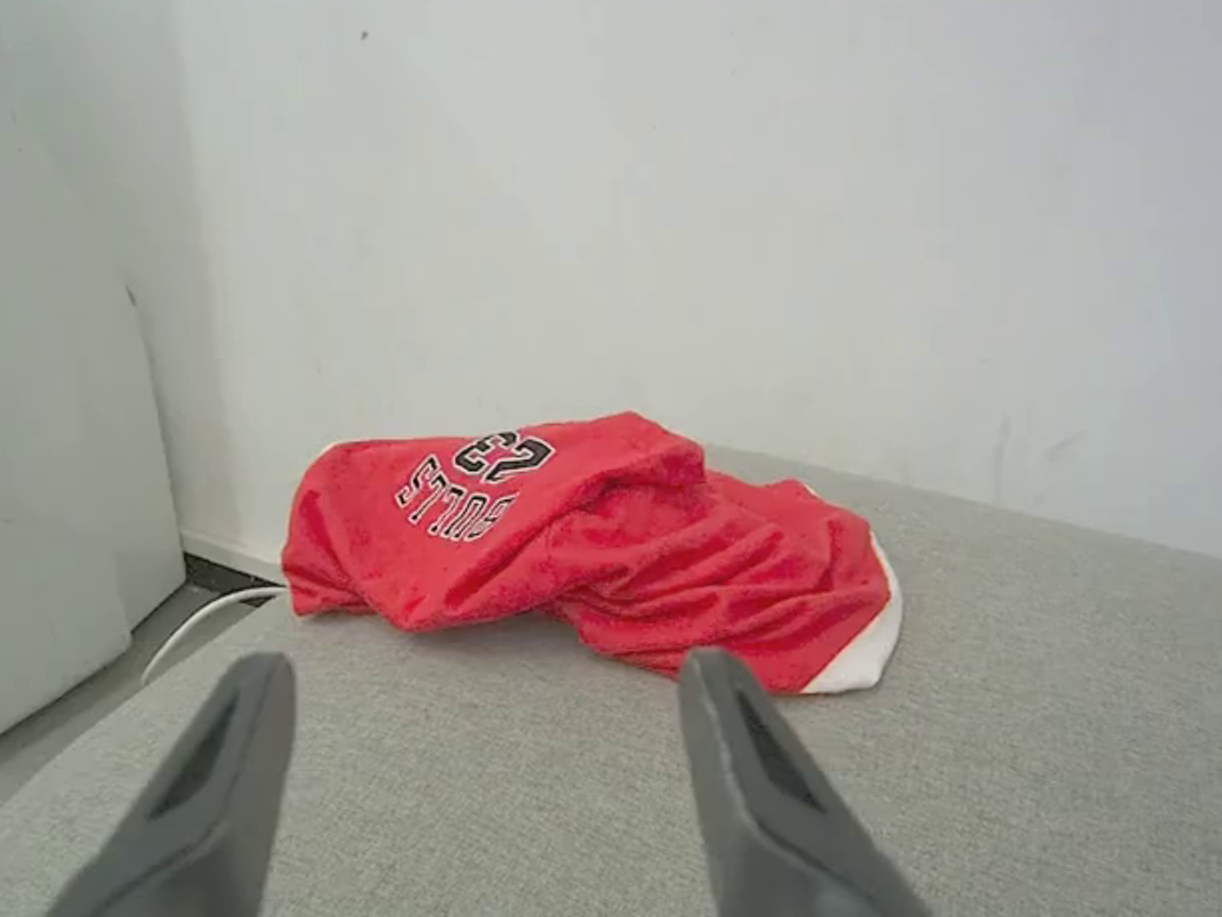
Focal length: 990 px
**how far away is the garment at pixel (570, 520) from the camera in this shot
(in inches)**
15.2 inches

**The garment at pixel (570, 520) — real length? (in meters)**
0.255 meters

